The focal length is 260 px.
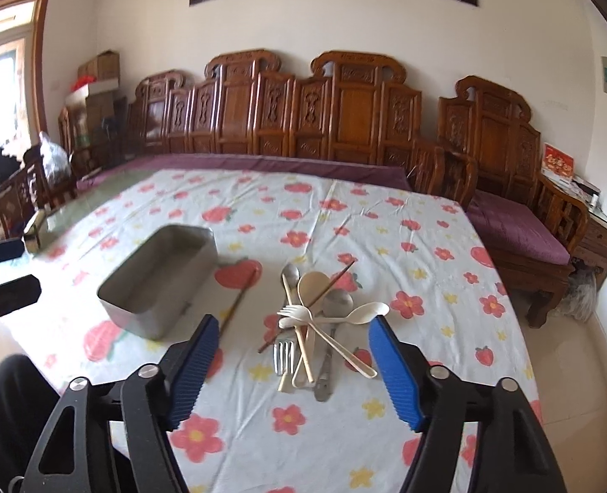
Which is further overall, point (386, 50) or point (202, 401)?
point (386, 50)

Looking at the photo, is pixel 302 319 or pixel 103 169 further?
pixel 103 169

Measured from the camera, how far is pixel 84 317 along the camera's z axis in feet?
0.99

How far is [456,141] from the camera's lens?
45.08 inches

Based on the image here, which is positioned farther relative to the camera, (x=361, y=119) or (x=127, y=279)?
(x=361, y=119)

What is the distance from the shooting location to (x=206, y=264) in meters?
0.40

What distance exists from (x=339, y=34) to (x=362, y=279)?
141.8 centimetres

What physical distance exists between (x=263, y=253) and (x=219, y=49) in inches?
62.54

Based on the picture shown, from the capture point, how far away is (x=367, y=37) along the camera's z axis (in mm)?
1061

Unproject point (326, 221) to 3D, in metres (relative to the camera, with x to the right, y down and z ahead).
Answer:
(0.050, -0.055, 0.565)

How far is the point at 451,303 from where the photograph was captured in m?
0.36

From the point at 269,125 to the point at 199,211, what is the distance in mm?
991

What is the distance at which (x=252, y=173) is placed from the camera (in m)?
0.83

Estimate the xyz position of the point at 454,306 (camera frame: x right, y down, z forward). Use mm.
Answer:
(244, 94, 360)

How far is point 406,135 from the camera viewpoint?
1.21 m

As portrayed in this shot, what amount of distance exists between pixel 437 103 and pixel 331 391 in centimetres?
147.9

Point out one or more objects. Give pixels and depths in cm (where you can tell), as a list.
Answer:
- wooden armchair [519, 206]
- empty grey metal tin [160, 282]: 38.7 cm

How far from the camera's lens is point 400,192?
73.6 cm
